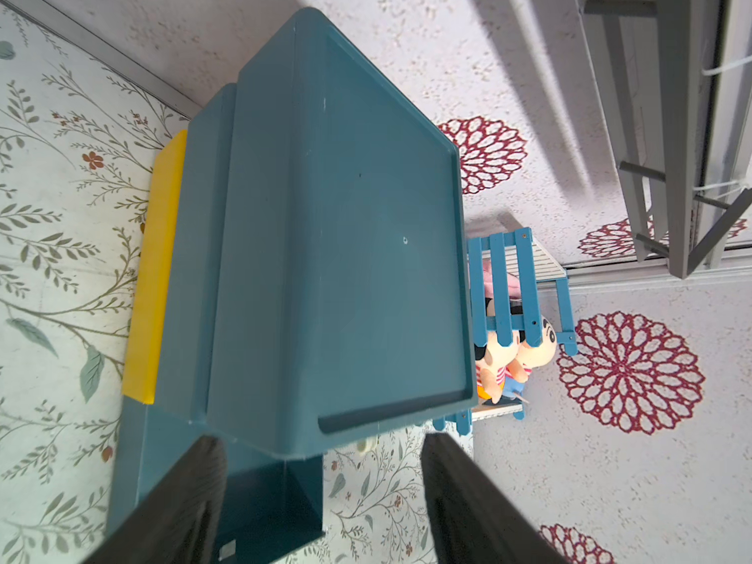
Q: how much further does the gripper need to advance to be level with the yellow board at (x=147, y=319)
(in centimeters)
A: about 14.2 centimeters
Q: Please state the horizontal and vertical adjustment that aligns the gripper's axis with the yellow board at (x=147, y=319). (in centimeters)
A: 13.7 centimeters left; 6.0 centimeters down
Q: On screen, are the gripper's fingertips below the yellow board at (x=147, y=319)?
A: yes
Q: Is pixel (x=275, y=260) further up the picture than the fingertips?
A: yes
